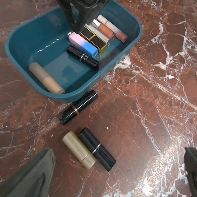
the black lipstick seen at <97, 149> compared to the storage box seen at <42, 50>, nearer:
The black lipstick
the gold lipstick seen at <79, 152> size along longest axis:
65 mm
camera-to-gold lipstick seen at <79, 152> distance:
219 mm
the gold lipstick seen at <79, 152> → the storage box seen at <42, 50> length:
216 mm
